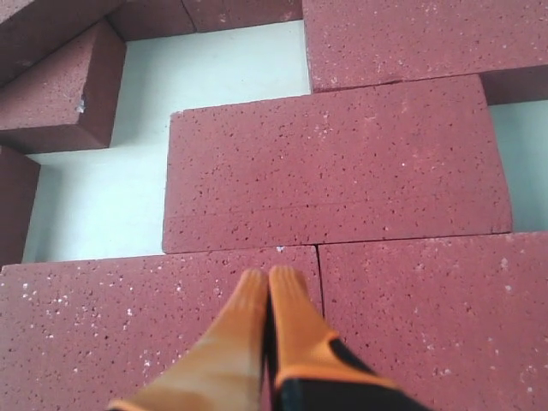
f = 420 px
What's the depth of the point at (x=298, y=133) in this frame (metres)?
approx. 0.316 metres
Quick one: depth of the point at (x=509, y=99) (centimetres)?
approx. 34.4 centimetres
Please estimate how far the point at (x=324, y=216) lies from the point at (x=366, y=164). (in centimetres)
approx. 4.8 centimetres
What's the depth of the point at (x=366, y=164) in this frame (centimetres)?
approx. 29.8 centimetres
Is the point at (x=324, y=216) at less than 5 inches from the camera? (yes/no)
no
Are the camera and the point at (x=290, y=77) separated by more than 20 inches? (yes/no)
no
